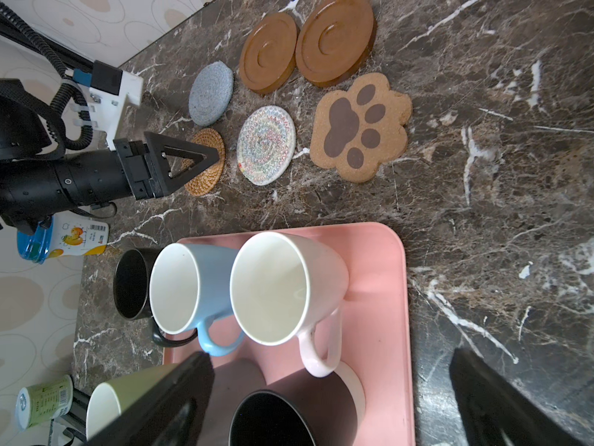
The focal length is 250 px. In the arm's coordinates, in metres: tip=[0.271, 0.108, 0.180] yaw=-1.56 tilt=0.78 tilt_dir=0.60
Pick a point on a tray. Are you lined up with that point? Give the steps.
Tray: at (375, 309)
Where the gripper would land if lowered vertically: (413, 303)
Error right in the image ≈ -0.037 m
Error up in the image ≈ -0.008 m
Image right, in the arm's axes = (cos(yaw), sin(yaw)) = (cos(-1.56), sin(-1.56)) = (0.011, -1.000)
Image up, in the arm's axes = (-sin(yaw), cos(yaw)) = (1.000, 0.011)
Move = error right × image right + error up × image up = -0.037 × (0.011, -1.000) + (-0.008) × (1.000, 0.011) = (-0.008, 0.037) m
Target = tip + move = (0.271, 0.108) + (-0.008, 0.037) = (0.263, 0.145) m
Distance to move = √((-0.008)² + 0.037²) = 0.038 m
Lined up (within 0.02 m)? 0.038 ≥ 0.02, so no
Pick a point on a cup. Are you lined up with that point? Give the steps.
Cup: at (289, 274)
Where the gripper would land if lowered vertically: (413, 303)
Error right in the image ≈ -0.113 m
Error up in the image ≈ 0.025 m
Image right, in the arm's axes = (cos(yaw), sin(yaw)) = (cos(-1.56), sin(-1.56)) = (0.011, -1.000)
Image up, in the arm's axes = (-sin(yaw), cos(yaw)) = (1.000, 0.011)
Move = error right × image right + error up × image up = -0.113 × (0.011, -1.000) + 0.025 × (1.000, 0.011) = (0.024, 0.113) m
Target = tip + move = (0.271, 0.108) + (0.024, 0.113) = (0.295, 0.221) m
Distance to move = √(0.024² + 0.113²) = 0.116 m
Lined up (within 0.02 m)? 0.116 ≥ 0.02, so no
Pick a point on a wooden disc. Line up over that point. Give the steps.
Wooden disc: at (266, 64)
Where the gripper would land if lowered vertically: (413, 303)
Error right in the image ≈ -0.191 m
Error up in the image ≈ 0.308 m
Image right, in the arm's axes = (cos(yaw), sin(yaw)) = (cos(-1.56), sin(-1.56)) = (0.011, -1.000)
Image up, in the arm's axes = (-sin(yaw), cos(yaw)) = (1.000, 0.011)
Move = error right × image right + error up × image up = -0.191 × (0.011, -1.000) + 0.308 × (1.000, 0.011) = (0.306, 0.194) m
Target = tip + move = (0.271, 0.108) + (0.306, 0.194) = (0.577, 0.302) m
Distance to move = √(0.306² + 0.194²) = 0.362 m
Lined up before moving (within 0.02 m)? 0.362 ≥ 0.02, so no
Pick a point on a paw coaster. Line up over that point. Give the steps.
Paw coaster: at (363, 115)
Where the gripper would land if lowered vertically: (413, 303)
Error right in the image ≈ -0.043 m
Error up in the image ≈ 0.191 m
Image right, in the arm's axes = (cos(yaw), sin(yaw)) = (cos(-1.56), sin(-1.56)) = (0.011, -1.000)
Image up, in the arm's axes = (-sin(yaw), cos(yaw)) = (1.000, 0.011)
Move = error right × image right + error up × image up = -0.043 × (0.011, -1.000) + 0.191 × (1.000, 0.011) = (0.191, 0.045) m
Target = tip + move = (0.271, 0.108) + (0.191, 0.045) = (0.462, 0.153) m
Distance to move = √(0.191² + 0.045²) = 0.196 m
Lined up before moving (within 0.02 m)? 0.196 ≥ 0.02, so no
